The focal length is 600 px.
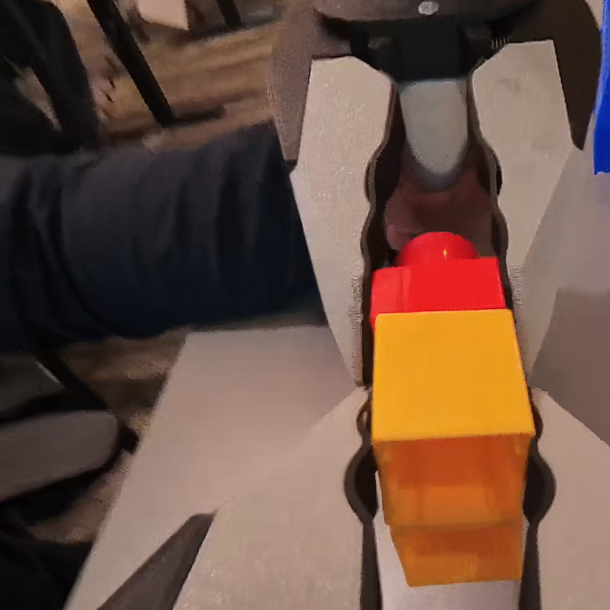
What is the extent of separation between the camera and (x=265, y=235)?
34.9 cm

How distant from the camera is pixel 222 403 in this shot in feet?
1.09

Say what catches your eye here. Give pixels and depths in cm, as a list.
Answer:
- yellow block (451, 416): 11.1 cm

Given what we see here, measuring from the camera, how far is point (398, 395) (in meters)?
0.12

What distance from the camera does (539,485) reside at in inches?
3.70

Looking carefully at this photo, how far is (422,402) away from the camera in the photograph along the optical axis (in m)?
0.12

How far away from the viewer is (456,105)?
21.2 cm
